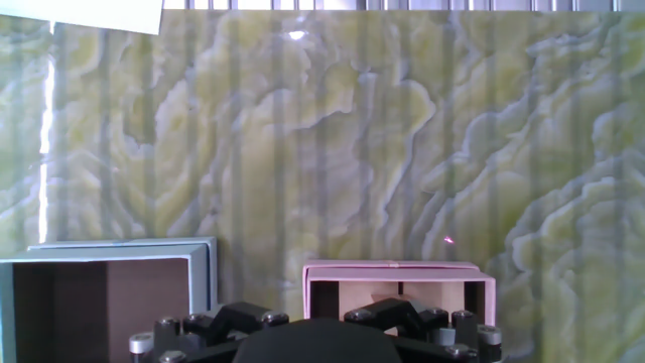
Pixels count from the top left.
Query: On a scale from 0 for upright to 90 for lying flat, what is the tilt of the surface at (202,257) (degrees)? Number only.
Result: 3
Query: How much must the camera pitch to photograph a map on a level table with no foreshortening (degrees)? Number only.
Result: 1
